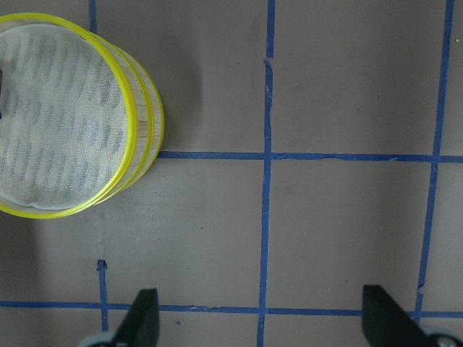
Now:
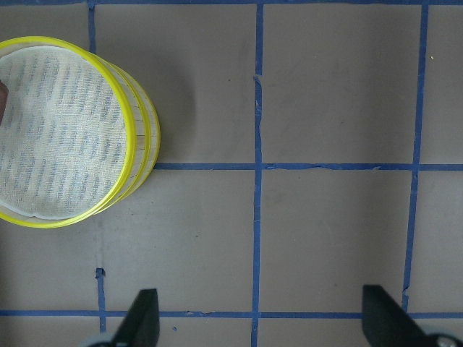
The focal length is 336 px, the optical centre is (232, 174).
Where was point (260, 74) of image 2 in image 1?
[271, 57]
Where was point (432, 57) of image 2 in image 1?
[457, 40]
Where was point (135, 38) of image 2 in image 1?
[138, 18]
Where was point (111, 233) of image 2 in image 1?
[113, 224]
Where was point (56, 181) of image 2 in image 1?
[54, 170]
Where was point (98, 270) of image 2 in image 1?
[99, 261]
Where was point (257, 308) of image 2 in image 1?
[264, 303]
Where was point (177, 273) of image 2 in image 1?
[181, 266]
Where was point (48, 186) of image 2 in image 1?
[45, 174]
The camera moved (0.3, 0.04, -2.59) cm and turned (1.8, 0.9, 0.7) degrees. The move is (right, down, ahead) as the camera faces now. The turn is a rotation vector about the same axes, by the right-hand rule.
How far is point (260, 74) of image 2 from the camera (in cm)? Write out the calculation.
Same point in image 1: (271, 57)
Lens distortion: small
Corrected for the turn = (271, 57) rotated by (-1.8, -0.9, -0.7) degrees = (264, 68)
Disparity in y = 68 - 74 = -6 px, too small to triangulate
Depth: about 48.6 cm
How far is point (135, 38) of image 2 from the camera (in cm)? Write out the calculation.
Same point in image 1: (138, 18)
Lens distortion: small
Corrected for the turn = (138, 18) rotated by (-1.8, -0.9, -0.7) degrees = (132, 31)
Disparity in y = 31 - 38 = -7 px, too small to triangulate
Depth: about 48.2 cm
